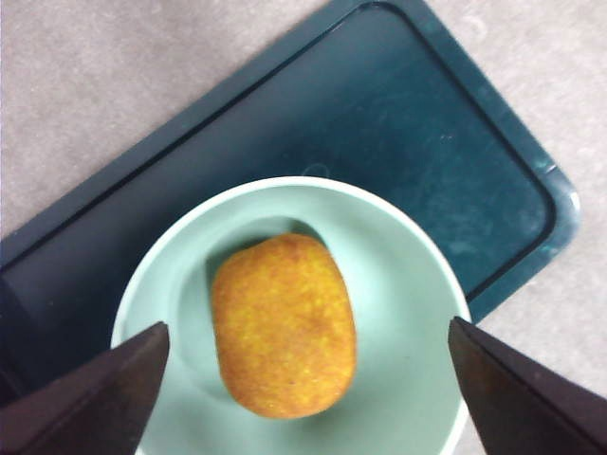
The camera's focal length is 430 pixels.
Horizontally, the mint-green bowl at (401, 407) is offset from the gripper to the right.
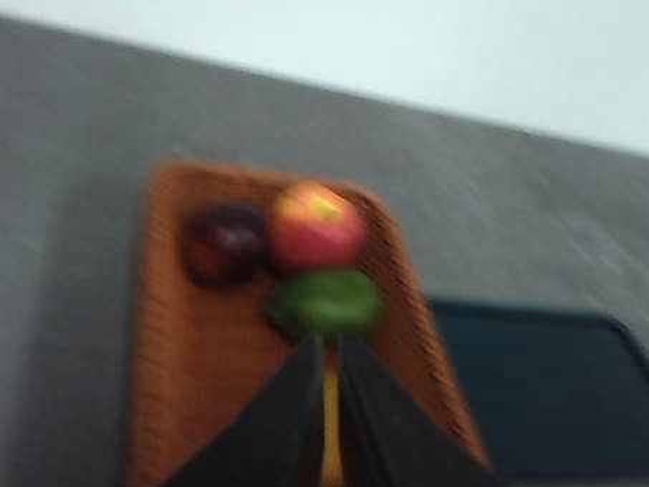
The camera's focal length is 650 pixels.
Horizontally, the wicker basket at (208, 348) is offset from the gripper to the left.
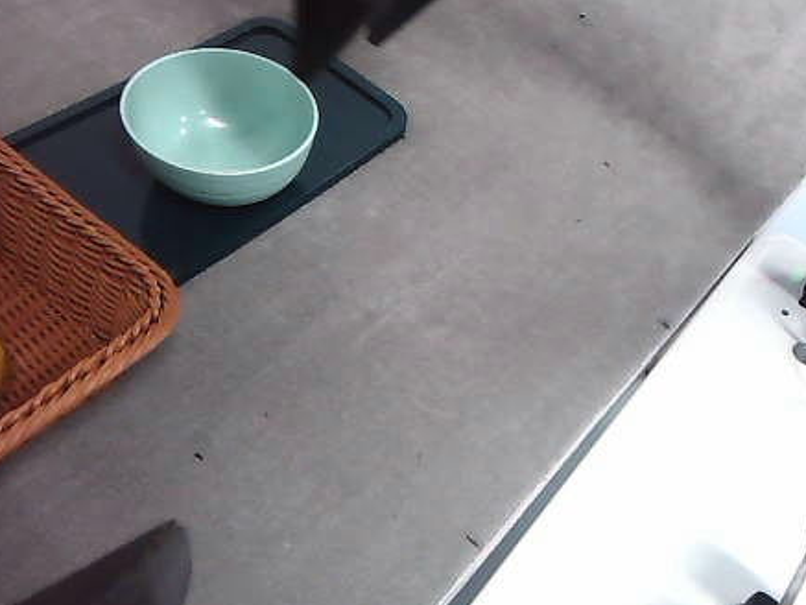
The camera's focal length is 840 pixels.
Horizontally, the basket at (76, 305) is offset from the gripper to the left.
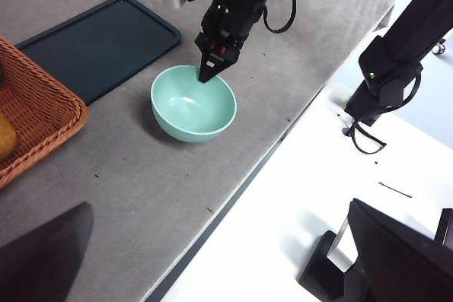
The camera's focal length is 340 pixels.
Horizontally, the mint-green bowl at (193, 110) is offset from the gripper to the left.
